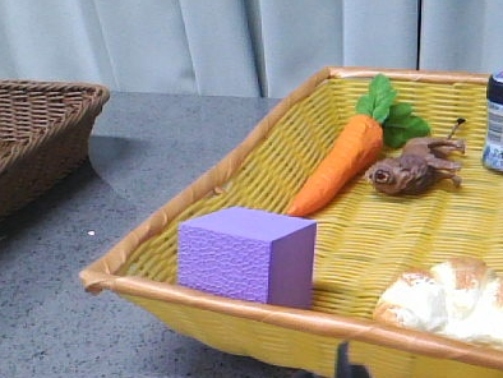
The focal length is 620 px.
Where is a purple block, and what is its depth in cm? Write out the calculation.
Position in the image: (245, 257)
Edges: (177, 245), (314, 263)
Apparent size = sqrt((314 - 177)^2 + (263 - 245)^2) = 138 px
True size: about 8.1 cm
Depth = focal length * true size / apparent size = 620 * 8.1 / 138 = 36.4 cm
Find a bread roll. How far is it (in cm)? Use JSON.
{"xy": [467, 308], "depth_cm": 32.8}
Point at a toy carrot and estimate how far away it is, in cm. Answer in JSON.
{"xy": [340, 165], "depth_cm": 52.5}
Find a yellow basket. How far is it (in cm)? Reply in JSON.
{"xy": [363, 344], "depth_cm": 29.7}
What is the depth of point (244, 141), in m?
0.51
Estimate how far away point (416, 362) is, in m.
0.30
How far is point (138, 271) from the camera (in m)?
0.36
